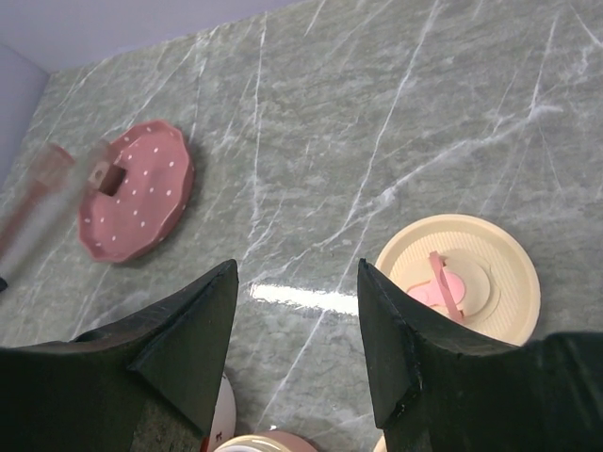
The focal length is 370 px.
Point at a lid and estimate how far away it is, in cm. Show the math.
Position in the image: (488, 278)
Opposite edges: (398, 233), (539, 306)
Span in pixels = sqrt((539 - 398)^2 + (306 - 233)^2) = 159 px
Physical span: about 10.7 cm
Depth = focal length * physical span / span in pixels = 370 * 10.7 / 159 = 24.9 cm
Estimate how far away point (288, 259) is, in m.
0.356
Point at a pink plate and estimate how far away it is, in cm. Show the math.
Position in the image: (124, 221)
Opposite edges: (97, 259), (176, 129)
Span in pixels = sqrt((176 - 97)^2 + (259 - 129)^2) = 152 px
Physical span: about 18.9 cm
Depth = focal length * physical span / span in pixels = 370 * 18.9 / 152 = 46.0 cm
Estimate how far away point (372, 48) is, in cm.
39.4
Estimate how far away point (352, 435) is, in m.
0.280
